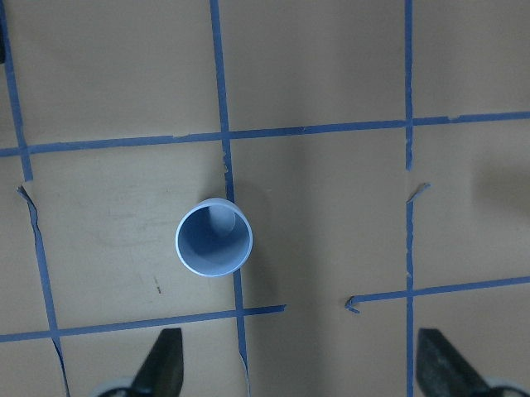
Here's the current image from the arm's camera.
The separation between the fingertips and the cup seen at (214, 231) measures 348 mm.
